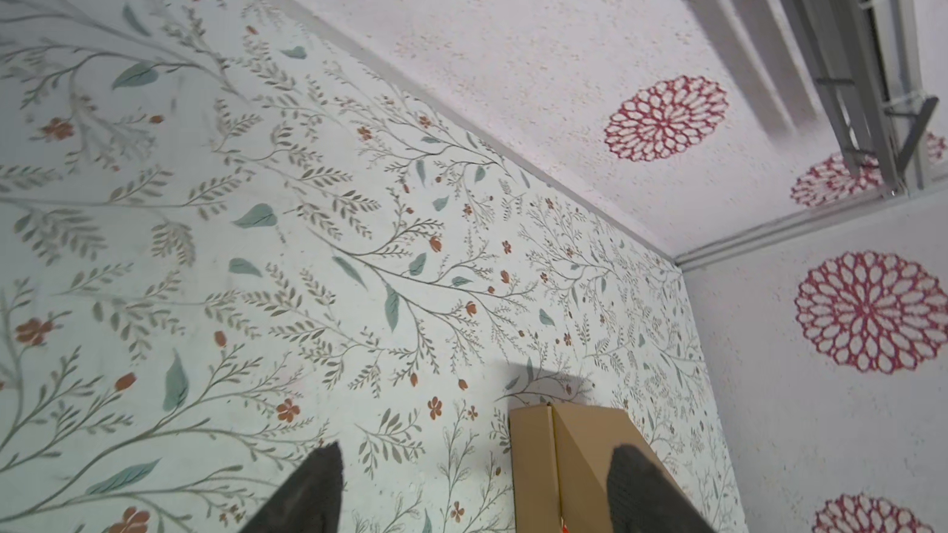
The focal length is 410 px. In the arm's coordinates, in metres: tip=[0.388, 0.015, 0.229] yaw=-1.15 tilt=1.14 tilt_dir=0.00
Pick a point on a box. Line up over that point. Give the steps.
Box: pixel (564, 437)
Going straight down, the gripper lands at: (229, 475)
Offset right in the image ≈ 0.251 m
Offset up in the image ≈ 0.028 m
Image right, in the arm's axes = (cos(yaw), sin(yaw)) = (cos(-1.15), sin(-1.15)) = (0.408, -0.913)
Image up, in the arm's axes = (-sin(yaw), cos(yaw)) = (0.913, 0.408)
Move = offset right · image right + offset up · image up = 0.251 · (0.408, -0.913) + 0.028 · (0.913, 0.408) = (0.128, -0.218) m
Goal = tip + move = (0.388, 0.015) + (0.128, -0.218) = (0.516, -0.203) m
Length of the move = √(0.128² + (-0.218)²) = 0.253 m
Already lined up (within 0.02 m)? 0.253 ≥ 0.02, so no
